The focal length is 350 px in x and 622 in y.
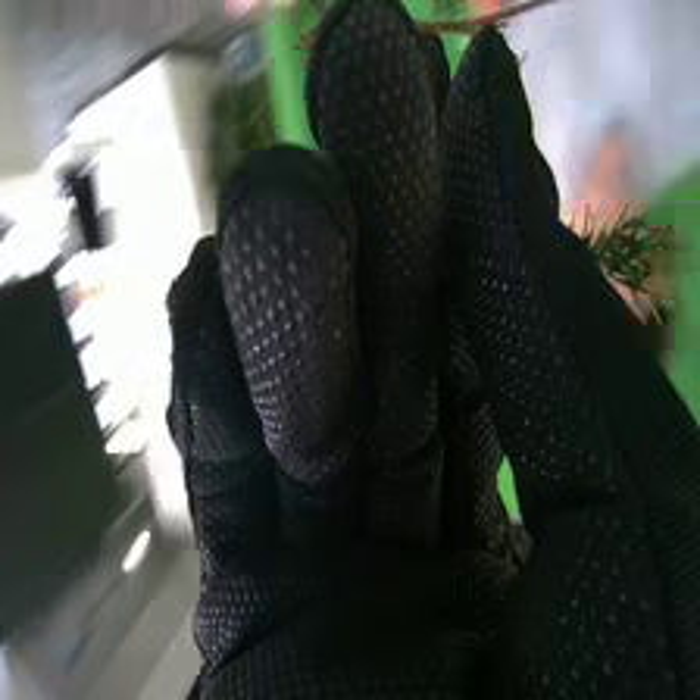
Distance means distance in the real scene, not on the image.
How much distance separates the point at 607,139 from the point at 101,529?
47.34 inches

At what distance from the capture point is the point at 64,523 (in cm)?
73.0

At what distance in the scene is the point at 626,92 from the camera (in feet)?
2.212

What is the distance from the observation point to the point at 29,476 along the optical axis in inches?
26.60

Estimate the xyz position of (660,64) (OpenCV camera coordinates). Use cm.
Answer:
(56.5, -29.3, 64.4)

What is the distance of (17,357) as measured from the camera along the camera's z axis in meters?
0.683

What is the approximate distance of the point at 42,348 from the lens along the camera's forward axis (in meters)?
0.723

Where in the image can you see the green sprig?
(629,251)

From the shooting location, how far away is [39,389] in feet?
2.332

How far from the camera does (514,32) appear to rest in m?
0.690

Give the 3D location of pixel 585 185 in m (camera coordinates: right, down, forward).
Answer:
(0.492, -0.192, 0.742)

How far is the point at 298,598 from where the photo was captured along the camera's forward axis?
0.239ft
